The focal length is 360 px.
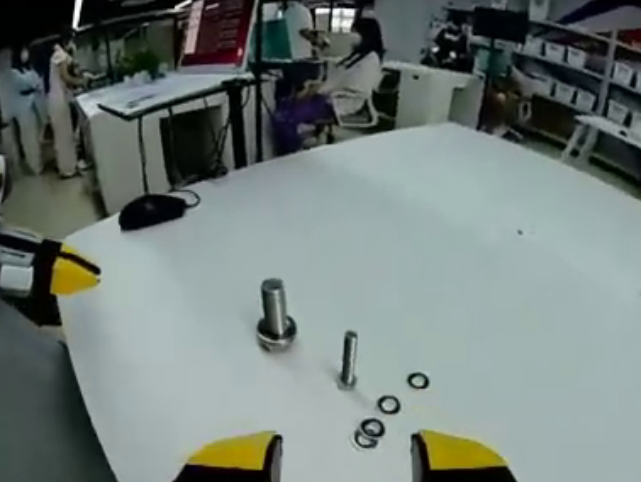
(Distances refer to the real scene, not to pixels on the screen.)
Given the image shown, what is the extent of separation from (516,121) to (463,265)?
13.956 feet

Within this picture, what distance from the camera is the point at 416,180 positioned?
653 mm

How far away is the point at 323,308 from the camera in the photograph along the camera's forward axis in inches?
14.21

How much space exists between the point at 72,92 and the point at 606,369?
4173 millimetres

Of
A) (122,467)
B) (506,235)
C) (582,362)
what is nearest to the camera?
(122,467)

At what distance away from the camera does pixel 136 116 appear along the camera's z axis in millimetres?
534

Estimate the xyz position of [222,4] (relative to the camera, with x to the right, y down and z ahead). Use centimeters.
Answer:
(-22.2, -54.6, 67.0)

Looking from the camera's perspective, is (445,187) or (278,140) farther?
(278,140)

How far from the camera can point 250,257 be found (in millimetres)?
439

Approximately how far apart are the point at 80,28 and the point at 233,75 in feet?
17.995

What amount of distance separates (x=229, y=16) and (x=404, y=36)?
5664mm

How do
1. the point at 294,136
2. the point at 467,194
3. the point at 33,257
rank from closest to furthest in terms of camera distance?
the point at 33,257, the point at 467,194, the point at 294,136

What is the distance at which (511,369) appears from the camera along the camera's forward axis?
0.287 m

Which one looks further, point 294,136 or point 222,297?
point 294,136

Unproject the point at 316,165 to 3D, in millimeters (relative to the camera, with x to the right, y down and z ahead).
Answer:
(-9, -152, 711)

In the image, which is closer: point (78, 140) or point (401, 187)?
point (401, 187)

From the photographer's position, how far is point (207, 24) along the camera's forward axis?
730 mm

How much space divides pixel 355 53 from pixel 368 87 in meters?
0.269

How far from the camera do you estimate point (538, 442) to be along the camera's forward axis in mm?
219

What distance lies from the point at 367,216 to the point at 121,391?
0.400m

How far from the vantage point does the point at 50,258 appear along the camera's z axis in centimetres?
25.6

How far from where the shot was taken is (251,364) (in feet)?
0.981

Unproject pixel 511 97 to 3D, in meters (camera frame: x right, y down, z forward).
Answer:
(2.166, -1.715, 3.502)
